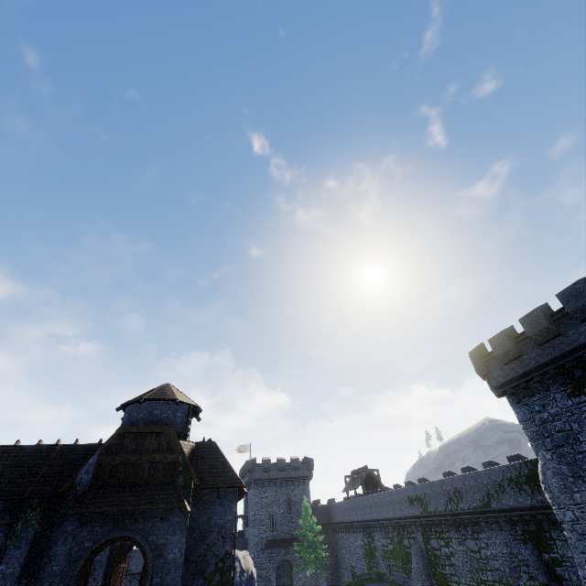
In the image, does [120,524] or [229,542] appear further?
[229,542]

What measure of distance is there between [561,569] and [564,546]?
1.44 meters

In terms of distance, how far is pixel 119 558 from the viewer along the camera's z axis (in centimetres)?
2195

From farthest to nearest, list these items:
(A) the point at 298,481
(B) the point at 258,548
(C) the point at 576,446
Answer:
(A) the point at 298,481 > (B) the point at 258,548 > (C) the point at 576,446

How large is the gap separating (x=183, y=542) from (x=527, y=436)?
20775 mm

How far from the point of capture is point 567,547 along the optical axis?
18.0 metres

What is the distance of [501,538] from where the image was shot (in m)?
21.9

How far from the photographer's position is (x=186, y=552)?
17516mm

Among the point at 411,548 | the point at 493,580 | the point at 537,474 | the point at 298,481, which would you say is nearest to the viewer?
the point at 537,474

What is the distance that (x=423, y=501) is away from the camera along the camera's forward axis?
95.7 feet

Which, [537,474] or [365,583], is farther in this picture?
[365,583]

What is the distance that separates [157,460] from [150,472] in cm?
64

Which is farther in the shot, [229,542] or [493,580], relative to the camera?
[493,580]

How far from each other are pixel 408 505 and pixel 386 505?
15.2 feet

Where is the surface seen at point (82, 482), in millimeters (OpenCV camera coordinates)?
(-11469, 10370, 15992)

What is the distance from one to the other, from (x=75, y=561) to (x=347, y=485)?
41124 millimetres

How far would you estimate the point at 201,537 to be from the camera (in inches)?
712

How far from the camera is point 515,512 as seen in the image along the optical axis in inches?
818

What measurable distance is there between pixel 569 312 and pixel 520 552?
670 inches

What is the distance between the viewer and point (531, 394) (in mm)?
17734

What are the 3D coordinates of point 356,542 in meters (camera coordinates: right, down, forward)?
(8.98, 35.21, 41.34)

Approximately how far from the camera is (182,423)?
2266 cm

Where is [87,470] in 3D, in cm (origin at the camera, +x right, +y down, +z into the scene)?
(-1148, 989, 1636)
